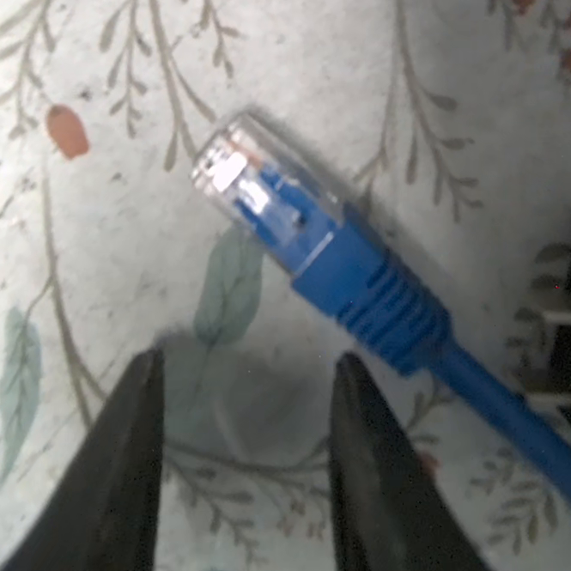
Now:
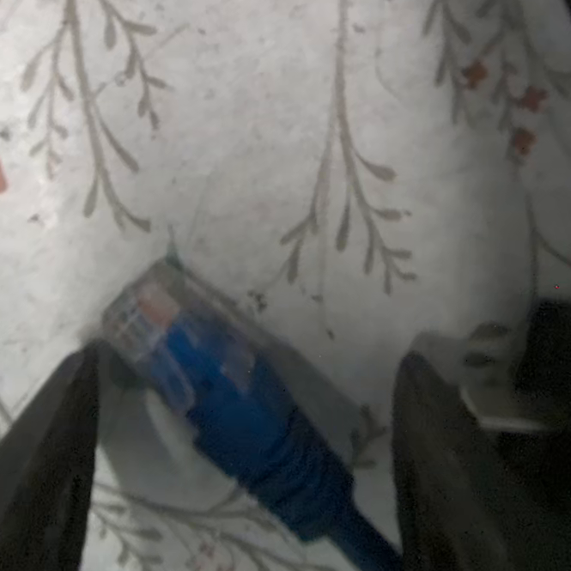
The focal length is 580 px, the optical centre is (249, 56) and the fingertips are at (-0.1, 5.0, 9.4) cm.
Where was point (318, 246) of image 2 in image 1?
[390, 182]
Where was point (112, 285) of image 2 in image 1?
[194, 239]
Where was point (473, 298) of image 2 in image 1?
[536, 220]
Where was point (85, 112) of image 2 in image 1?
[163, 66]
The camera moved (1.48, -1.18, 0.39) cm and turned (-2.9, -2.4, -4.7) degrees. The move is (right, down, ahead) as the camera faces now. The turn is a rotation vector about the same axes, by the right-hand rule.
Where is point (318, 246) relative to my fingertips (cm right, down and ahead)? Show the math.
In image 1: (390, 182)
Lens distortion: small
Without the rotation = (390, 182) rotated by (2.9, 2.4, 4.7) degrees = (405, 165)
Disparity in x = 405 - 318 = 87 px
Pixels from centre = 405 - 249 = 156 px
Depth = (focal length * move right - pixels from centre * move ahead) / disparity = (580 * 1.48 - 156 * 0.39) / 87 = (858.4 - 60.84) / 87 = 797.56 / 87 = 9.2 cm
Right of the camera: about 1.1 cm
Down from the camera: about 2.8 cm
From the fingertips = (right, down, depth) - fingertips = (1.1, 2.8, 9.2) - (-0.1, 5.0, 9.4) = (1.2, -2.2, -0.2) cm
Between the fingers? no
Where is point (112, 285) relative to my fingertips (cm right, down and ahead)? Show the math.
In image 1: (194, 239)
Lens distortion: small
Without the rotation = (194, 239) rotated by (2.9, 2.4, 4.7) degrees = (206, 203)
Disparity in x = 206 - 112 = 94 px
Pixels from centre = 206 - 249 = -43 px
Depth = (focal length * move right - pixels from centre * move ahead) / disparity = (580 * 1.48 - (-43) * 0.39) / 94 = (858.4 - (-16.77)) / 94 = 875.17 / 94 = 9.3 cm
Right of the camera: about -2.2 cm
Down from the camera: about 3.5 cm
From the fingertips = (right, down, depth) - fingertips = (-2.2, 3.5, 9.3) - (-0.1, 5.0, 9.4) = (-2.1, -1.5, -0.1) cm
Between the fingers? maybe
